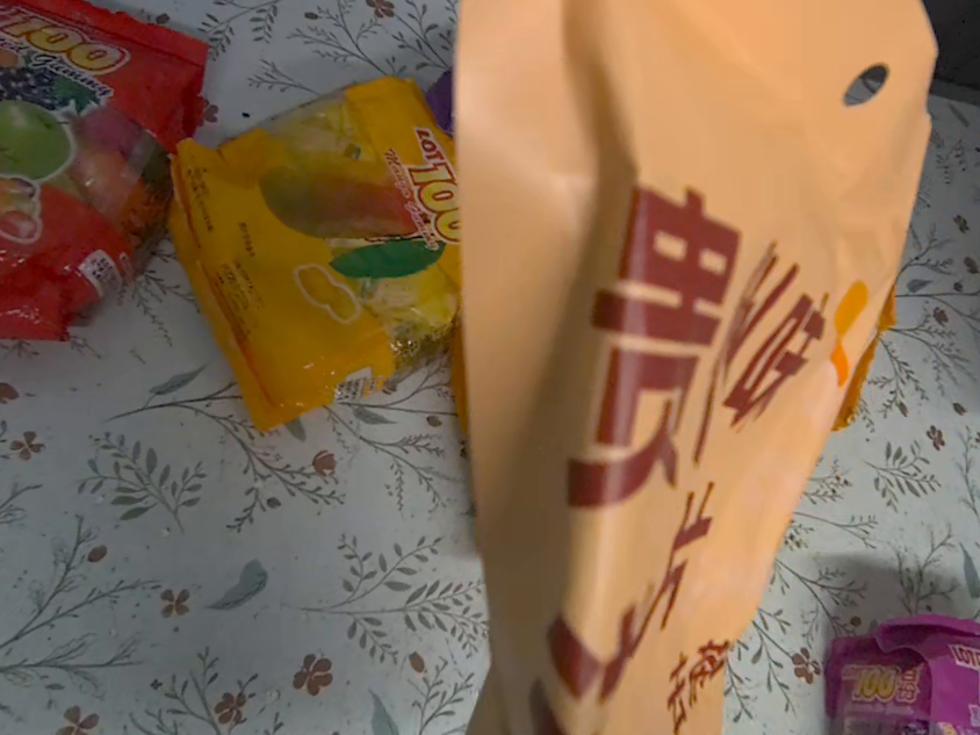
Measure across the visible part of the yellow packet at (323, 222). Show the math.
Physical size: about 13.9 cm
Edges: (287, 112), (377, 385)
Size in pixels = sqrt((377 - 287)^2 + (385 - 112)^2) = 287 px
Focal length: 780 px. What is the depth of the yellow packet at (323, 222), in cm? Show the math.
Distance from the camera = focal length * physical size / size in pixels = 780 * 13.9 / 287 = 37.8 cm
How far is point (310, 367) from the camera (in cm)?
35.6
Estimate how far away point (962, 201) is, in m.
0.695
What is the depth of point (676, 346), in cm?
7.0
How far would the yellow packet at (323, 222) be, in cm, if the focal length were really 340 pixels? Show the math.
Distance from the camera = focal length * physical size / size in pixels = 340 * 13.9 / 287 = 16.5 cm
